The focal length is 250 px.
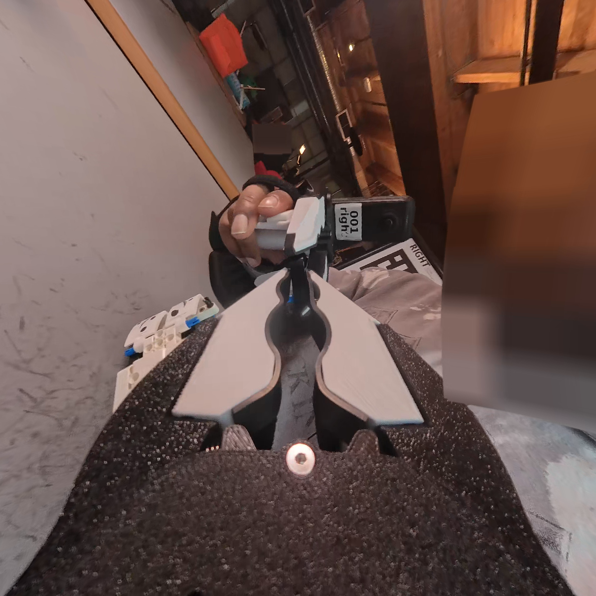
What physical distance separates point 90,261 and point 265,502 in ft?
0.776

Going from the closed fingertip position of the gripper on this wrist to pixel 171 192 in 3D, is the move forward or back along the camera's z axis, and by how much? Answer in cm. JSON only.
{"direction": "forward", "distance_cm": 22.8}

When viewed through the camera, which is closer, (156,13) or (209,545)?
(209,545)

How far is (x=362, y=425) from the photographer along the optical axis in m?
0.064

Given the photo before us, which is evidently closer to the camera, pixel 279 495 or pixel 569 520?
pixel 279 495

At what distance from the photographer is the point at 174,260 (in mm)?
310

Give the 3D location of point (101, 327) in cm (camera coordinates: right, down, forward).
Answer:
(-14.7, 2.2, 18.6)

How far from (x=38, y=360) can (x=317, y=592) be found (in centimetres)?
18.7

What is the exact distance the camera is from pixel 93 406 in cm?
15.9

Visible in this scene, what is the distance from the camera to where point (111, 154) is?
294mm

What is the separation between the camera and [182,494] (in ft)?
0.152

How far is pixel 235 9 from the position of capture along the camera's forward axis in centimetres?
381.5

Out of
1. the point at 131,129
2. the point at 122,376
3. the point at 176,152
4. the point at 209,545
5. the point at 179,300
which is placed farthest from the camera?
the point at 176,152

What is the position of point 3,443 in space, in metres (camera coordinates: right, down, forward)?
(-0.139, 0.069, 0.118)

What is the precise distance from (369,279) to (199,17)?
4.105 m

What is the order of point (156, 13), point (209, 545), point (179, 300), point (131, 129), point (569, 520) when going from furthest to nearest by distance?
point (156, 13), point (131, 129), point (179, 300), point (569, 520), point (209, 545)

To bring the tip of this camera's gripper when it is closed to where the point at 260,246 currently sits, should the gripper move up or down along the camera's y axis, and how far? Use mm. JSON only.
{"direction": "up", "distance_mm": 35}

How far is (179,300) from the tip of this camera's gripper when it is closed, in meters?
0.188

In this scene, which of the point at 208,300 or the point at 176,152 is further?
the point at 176,152

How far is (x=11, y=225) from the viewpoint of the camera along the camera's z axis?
6.43 inches

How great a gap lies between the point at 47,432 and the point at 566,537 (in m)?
0.329

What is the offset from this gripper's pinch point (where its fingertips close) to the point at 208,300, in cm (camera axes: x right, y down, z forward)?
(-7.2, 1.7, 4.9)

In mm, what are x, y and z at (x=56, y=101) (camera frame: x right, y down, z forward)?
(-242, -197, 251)

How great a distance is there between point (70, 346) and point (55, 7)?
0.470 metres

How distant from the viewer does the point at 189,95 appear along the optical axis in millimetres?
630

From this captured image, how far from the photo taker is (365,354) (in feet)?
0.268

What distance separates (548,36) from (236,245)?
331.0 centimetres
